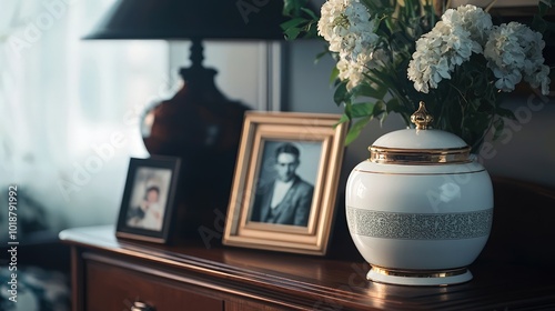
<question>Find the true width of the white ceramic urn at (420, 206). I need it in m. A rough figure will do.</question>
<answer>0.2 metres.</answer>
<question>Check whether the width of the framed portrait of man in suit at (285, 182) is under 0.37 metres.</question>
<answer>Yes.</answer>
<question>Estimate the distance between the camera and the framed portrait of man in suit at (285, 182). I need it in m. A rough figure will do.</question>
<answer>2.5 metres.</answer>
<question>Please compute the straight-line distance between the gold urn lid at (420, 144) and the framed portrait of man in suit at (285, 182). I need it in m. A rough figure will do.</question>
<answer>0.4 metres.</answer>
